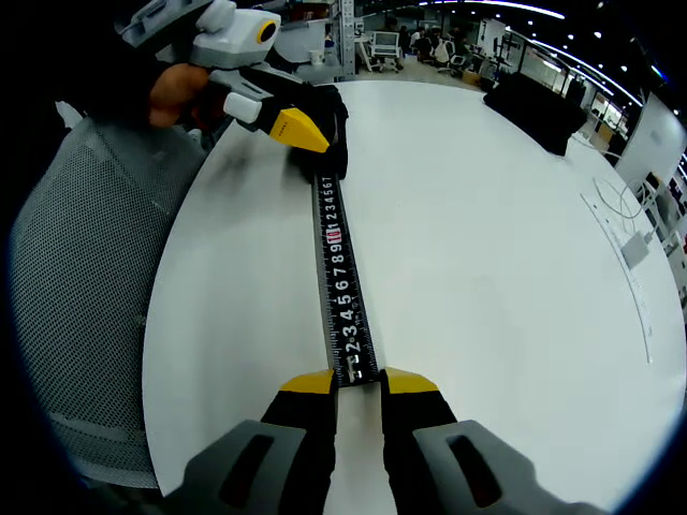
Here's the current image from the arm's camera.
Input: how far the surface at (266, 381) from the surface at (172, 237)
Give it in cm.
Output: 18.6 cm
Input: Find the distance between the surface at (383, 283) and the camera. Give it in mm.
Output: 154 mm
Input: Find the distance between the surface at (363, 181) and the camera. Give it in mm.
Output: 210 mm
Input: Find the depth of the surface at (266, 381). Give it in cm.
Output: 12.2 cm
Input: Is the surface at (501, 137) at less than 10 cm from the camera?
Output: no
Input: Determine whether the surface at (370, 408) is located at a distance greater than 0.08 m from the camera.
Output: yes
